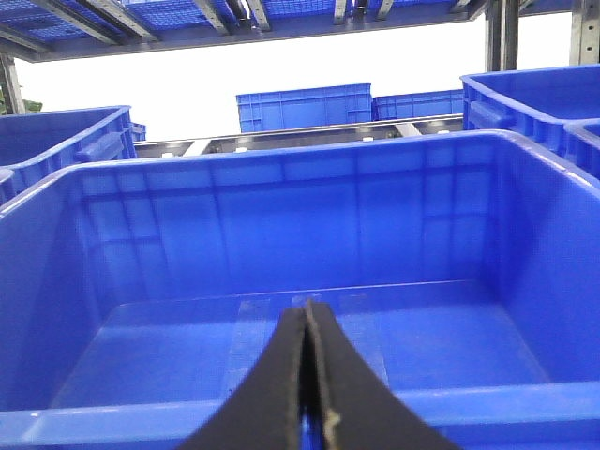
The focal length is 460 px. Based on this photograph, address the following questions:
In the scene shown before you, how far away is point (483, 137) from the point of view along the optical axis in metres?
0.43

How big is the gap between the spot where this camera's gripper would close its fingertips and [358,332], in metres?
0.33

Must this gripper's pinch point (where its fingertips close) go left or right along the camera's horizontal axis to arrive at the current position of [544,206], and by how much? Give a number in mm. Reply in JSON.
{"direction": "right", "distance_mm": 186}

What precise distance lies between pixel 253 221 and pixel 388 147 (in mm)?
151

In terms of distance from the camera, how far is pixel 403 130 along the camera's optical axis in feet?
3.43

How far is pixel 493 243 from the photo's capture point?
45.4 cm

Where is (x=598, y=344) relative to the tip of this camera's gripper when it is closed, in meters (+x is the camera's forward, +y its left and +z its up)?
(0.182, -0.190, -0.052)

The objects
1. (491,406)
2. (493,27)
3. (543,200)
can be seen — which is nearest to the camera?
(491,406)

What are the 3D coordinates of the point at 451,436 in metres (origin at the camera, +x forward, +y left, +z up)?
(0.174, -0.058, -0.083)

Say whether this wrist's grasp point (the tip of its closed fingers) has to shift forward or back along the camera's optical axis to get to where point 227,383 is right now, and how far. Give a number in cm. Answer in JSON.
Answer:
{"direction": "forward", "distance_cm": 27.5}

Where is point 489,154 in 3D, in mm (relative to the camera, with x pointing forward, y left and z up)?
(434, -180, 56)

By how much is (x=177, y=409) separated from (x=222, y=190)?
0.939ft

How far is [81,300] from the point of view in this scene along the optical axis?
442mm

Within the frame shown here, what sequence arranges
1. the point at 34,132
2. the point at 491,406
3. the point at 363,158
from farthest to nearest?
the point at 34,132 > the point at 363,158 > the point at 491,406

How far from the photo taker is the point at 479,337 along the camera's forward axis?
416 millimetres

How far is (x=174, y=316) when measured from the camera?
0.48 m

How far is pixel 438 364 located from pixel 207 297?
9.68 inches

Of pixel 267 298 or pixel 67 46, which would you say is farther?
pixel 67 46

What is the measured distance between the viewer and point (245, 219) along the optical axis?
464 millimetres

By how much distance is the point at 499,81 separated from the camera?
2.414ft

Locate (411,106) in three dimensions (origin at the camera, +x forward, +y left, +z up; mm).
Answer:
(1804, -444, 420)

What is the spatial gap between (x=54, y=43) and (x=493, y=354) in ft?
7.18

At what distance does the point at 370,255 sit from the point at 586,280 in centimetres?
20.6

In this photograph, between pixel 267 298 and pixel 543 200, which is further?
pixel 267 298

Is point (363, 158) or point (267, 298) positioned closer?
point (363, 158)

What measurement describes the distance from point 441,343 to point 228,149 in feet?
2.67

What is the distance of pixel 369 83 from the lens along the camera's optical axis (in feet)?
4.79
